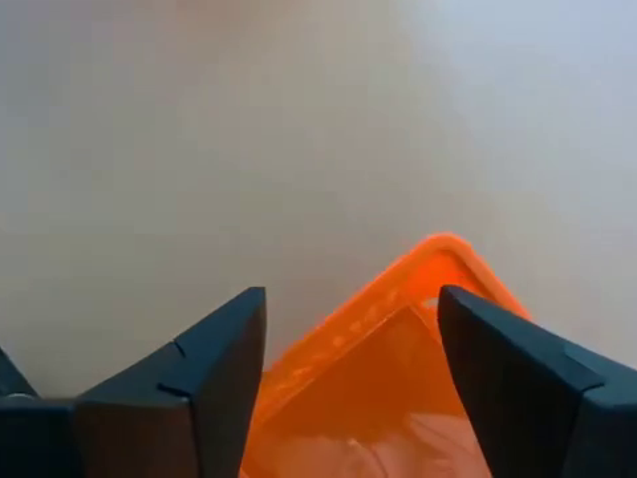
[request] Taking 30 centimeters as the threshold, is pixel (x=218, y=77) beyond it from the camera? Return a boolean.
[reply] False
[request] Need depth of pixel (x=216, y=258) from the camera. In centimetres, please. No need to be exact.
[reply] I'd say 18 centimeters.
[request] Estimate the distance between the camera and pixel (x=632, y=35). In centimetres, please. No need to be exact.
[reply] Depth: 18 centimeters.
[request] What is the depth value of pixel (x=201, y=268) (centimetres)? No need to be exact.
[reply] 18 centimeters from the camera.
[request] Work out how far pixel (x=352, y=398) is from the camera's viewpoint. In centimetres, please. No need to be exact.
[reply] 17 centimeters.
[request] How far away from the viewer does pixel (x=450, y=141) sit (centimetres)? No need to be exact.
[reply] 18 centimeters, roughly.
